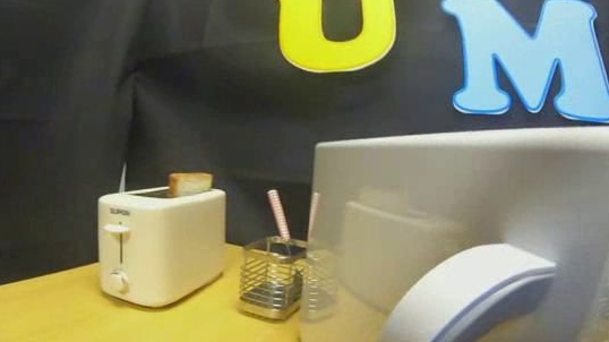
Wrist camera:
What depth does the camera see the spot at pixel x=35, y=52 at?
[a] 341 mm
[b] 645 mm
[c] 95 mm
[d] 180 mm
b
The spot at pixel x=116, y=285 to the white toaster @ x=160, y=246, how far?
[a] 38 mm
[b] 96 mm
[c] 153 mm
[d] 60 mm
b
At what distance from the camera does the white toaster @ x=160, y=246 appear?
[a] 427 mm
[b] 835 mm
a
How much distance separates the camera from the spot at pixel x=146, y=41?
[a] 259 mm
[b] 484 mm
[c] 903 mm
c
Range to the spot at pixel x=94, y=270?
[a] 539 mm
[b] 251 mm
a
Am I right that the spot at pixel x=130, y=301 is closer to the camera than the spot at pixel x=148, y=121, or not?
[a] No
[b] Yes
b
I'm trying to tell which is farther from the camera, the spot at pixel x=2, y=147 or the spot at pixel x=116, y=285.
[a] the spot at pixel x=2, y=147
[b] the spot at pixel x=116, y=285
a
